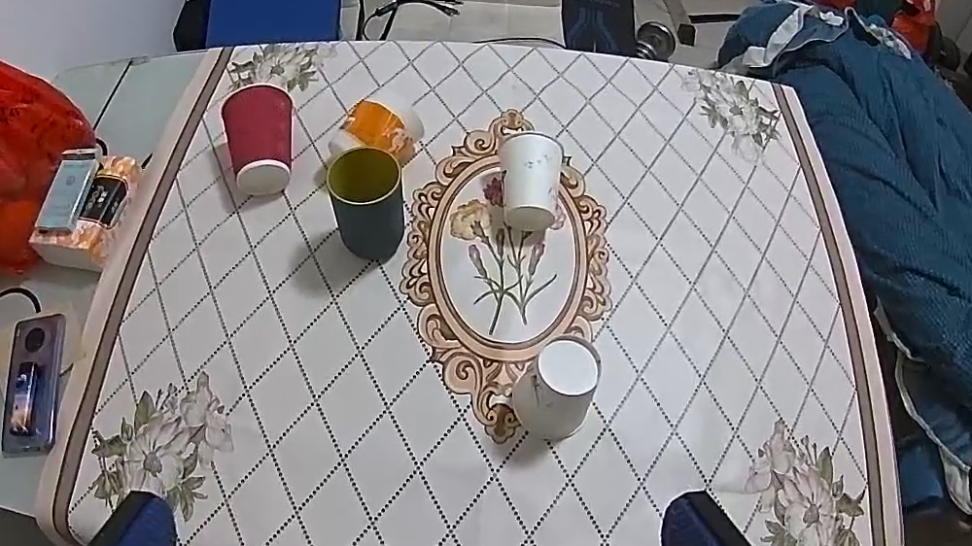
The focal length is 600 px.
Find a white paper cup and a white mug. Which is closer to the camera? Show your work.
White paper cup: at (531, 179), depth ≈ 57.8 cm
White mug: at (556, 389), depth ≈ 44.6 cm
Depths: 44.6 < 57.8
Answer: white mug
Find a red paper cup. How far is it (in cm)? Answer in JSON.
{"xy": [257, 140], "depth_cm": 61.0}
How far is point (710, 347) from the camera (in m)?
0.55
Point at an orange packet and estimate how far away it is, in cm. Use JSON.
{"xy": [382, 126], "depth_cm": 60.7}
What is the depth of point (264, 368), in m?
0.56
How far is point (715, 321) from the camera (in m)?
0.56
